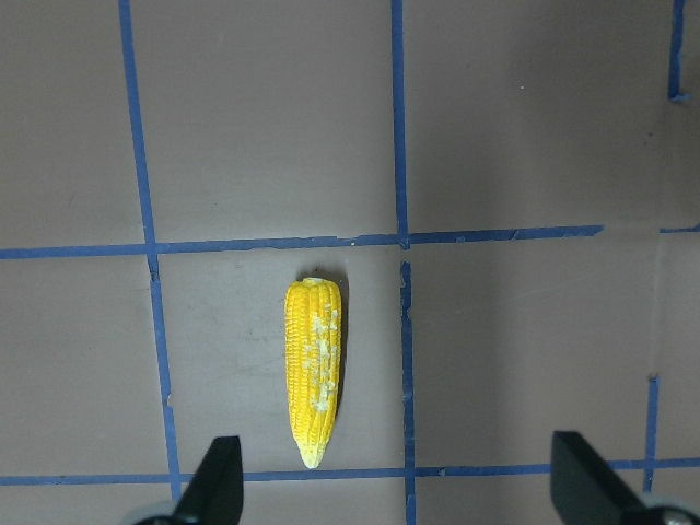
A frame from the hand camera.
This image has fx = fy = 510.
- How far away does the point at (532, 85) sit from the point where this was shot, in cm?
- approx. 44.7 cm
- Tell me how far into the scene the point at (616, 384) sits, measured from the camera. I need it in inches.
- approx. 19.4 in
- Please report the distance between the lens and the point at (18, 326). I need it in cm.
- approx. 49.4 cm
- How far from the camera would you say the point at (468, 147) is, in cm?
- approx. 45.7 cm
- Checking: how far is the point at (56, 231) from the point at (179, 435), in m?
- approx. 0.233 m
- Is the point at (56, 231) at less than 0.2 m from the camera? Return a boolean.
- false
